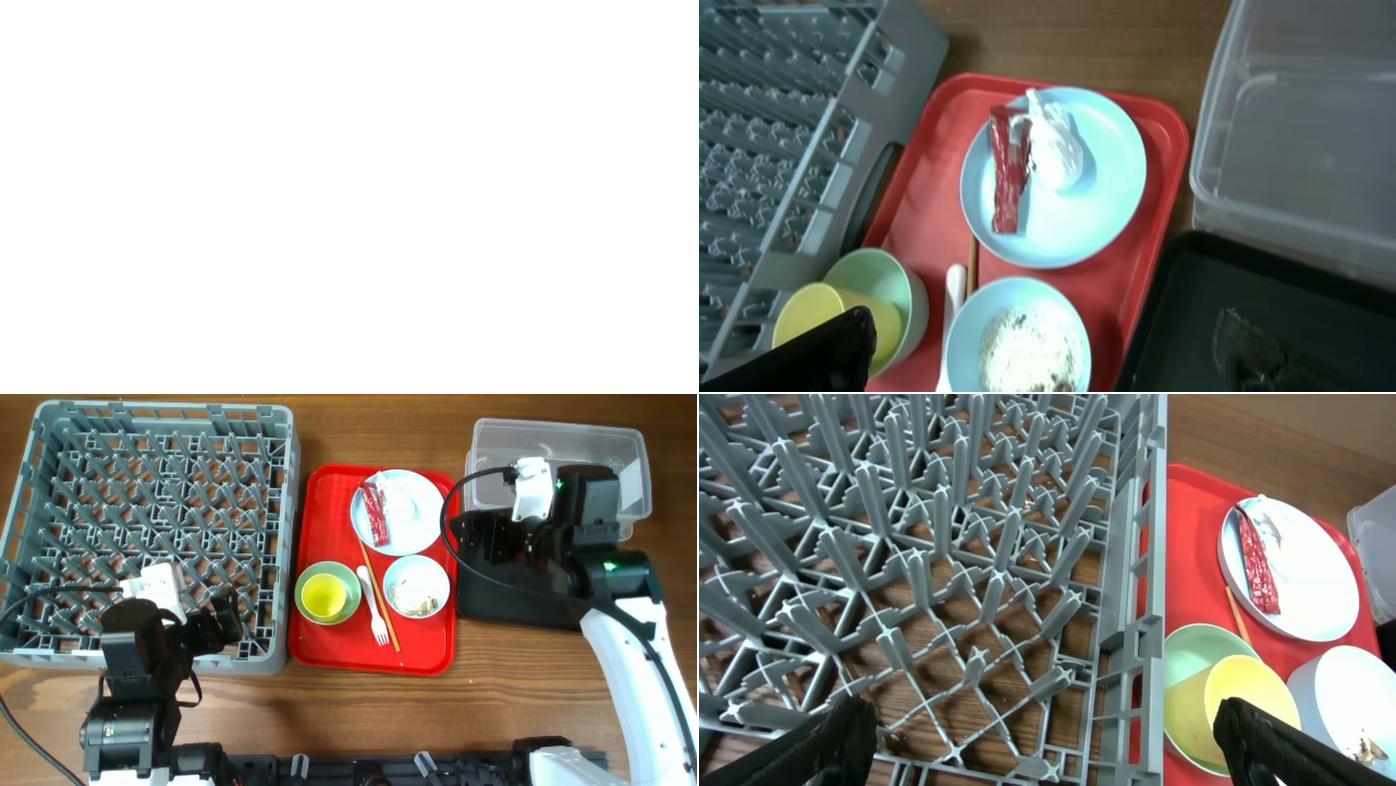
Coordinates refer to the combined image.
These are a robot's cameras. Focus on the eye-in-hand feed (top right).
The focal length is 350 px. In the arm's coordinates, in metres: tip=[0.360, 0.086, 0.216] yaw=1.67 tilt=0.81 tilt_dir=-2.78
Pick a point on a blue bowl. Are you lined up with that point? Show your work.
Blue bowl: at (1021, 337)
Where the gripper would land if it went straight down: (1116, 323)
Error right in the picture: about -0.082 m
Error up in the picture: about -0.012 m
Picture right, in the arm's axes = (cos(yaw), sin(yaw)) = (cos(1.67), sin(1.67)) = (-0.099, 0.995)
Picture up, in the arm's axes = (-sin(yaw), cos(yaw)) = (-0.995, -0.099)
Move = error right * picture right + error up * picture up = -0.082 * (-0.099, 0.995) + (-0.012) * (-0.995, -0.099) = (0.020, -0.080) m
Goal = tip + move = (0.360, 0.086) + (0.020, -0.080) = (0.380, 0.006) m
Distance to move = sqrt(0.020^2 + (-0.080)^2) = 0.082 m
Lined up (within 0.02 m)? 0.082 >= 0.02, so no
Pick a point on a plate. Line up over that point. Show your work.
Plate: at (1102, 207)
Where the gripper would land if it went straight down: (1116, 323)
Error right in the picture: about -0.006 m
Error up in the picture: about 0.101 m
Picture right, in the arm's axes = (cos(yaw), sin(yaw)) = (cos(1.67), sin(1.67)) = (-0.099, 0.995)
Picture up, in the arm's axes = (-sin(yaw), cos(yaw)) = (-0.995, -0.099)
Move = error right * picture right + error up * picture up = -0.006 * (-0.099, 0.995) + 0.101 * (-0.995, -0.099) = (-0.100, -0.016) m
Goal = tip + move = (0.360, 0.086) + (-0.100, -0.016) = (0.260, 0.070) m
Distance to move = sqrt((-0.100)^2 + (-0.016)^2) = 0.101 m
Lined up before moving (within 0.02 m)? 0.101 >= 0.02, so no
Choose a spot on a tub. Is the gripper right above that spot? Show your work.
Tub: at (1309, 141)
Where the gripper would land if it went straight down: (1116, 323)
Error right in the picture: about 0.172 m
Error up in the picture: about 0.146 m
Picture right, in the arm's axes = (cos(yaw), sin(yaw)) = (cos(1.67), sin(1.67)) = (-0.099, 0.995)
Picture up, in the arm's axes = (-sin(yaw), cos(yaw)) = (-0.995, -0.099)
Move = error right * picture right + error up * picture up = 0.172 * (-0.099, 0.995) + 0.146 * (-0.995, -0.099) = (-0.162, 0.157) m
Goal = tip + move = (0.360, 0.086) + (-0.162, 0.157) = (0.198, 0.243) m
Distance to move = sqrt((-0.162)^2 + 0.157^2) = 0.226 m
Lined up (within 0.02 m)? 0.226 >= 0.02, so no
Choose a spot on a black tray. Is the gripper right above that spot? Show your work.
Black tray: at (1266, 316)
Where the gripper would land if it went straight down: (1116, 323)
Error right in the picture: about 0.113 m
Error up in the picture: about 0.005 m
Picture right, in the arm's axes = (cos(yaw), sin(yaw)) = (cos(1.67), sin(1.67)) = (-0.099, 0.995)
Picture up, in the arm's axes = (-sin(yaw), cos(yaw)) = (-0.995, -0.099)
Move = error right * picture right + error up * picture up = 0.113 * (-0.099, 0.995) + 0.005 * (-0.995, -0.099) = (-0.016, 0.112) m
Goal = tip + move = (0.360, 0.086) + (-0.016, 0.112) = (0.344, 0.198) m
Distance to move = sqrt((-0.016)^2 + 0.112^2) = 0.113 m
Lined up (within 0.02 m)? 0.113 >= 0.02, so no
